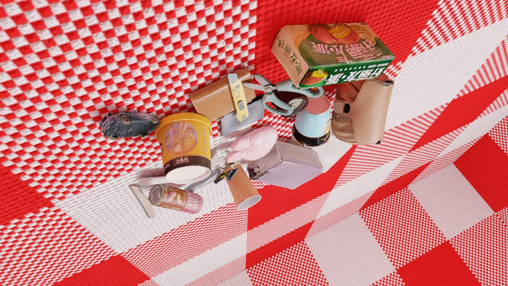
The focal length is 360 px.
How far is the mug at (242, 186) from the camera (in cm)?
108.7
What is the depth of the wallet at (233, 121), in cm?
87.0
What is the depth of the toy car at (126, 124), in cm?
69.0
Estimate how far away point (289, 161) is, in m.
1.07
